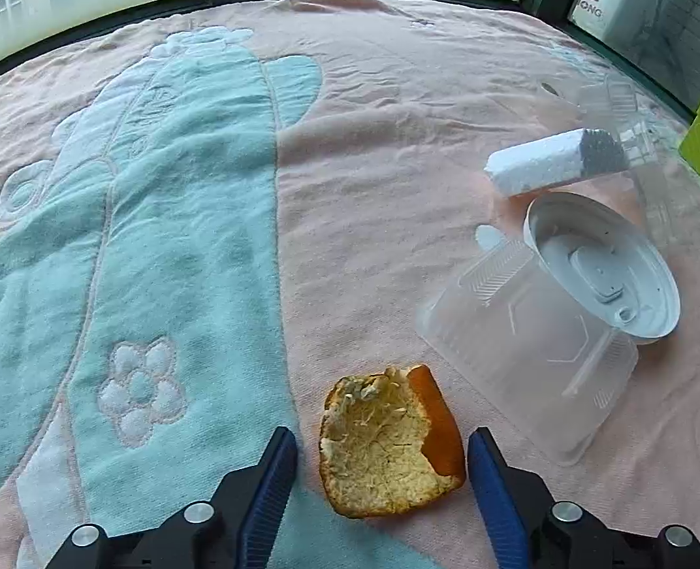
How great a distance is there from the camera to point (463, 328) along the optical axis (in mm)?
140

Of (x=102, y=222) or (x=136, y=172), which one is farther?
(x=136, y=172)

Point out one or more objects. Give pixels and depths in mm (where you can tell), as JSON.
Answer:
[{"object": "white foam roll", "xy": [550, 161], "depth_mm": 165}, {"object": "clear plastic box", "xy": [530, 348]}, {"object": "white round lid", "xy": [601, 267], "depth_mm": 181}, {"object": "orange peel", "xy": [386, 446], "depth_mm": 111}]

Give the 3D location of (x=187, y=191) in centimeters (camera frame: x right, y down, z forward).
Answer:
(-8.1, -4.8, 18.7)

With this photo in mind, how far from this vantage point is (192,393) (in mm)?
129

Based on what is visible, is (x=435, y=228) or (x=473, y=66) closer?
(x=435, y=228)

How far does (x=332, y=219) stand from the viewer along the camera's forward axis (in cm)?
18.4

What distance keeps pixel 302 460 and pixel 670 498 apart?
0.158 m

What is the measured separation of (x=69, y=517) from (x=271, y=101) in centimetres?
25.5

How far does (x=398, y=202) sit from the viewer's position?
197 mm

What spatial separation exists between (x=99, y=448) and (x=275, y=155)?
16.4 centimetres

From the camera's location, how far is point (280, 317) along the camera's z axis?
5.92 inches

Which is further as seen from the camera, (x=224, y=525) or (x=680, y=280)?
(x=680, y=280)

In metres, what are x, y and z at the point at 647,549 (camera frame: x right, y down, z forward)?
(0.063, 0.054, 0.054)

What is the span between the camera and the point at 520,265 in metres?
0.145

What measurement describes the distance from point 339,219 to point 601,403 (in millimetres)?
134

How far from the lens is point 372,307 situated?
0.157 meters

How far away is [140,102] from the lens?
24.5cm
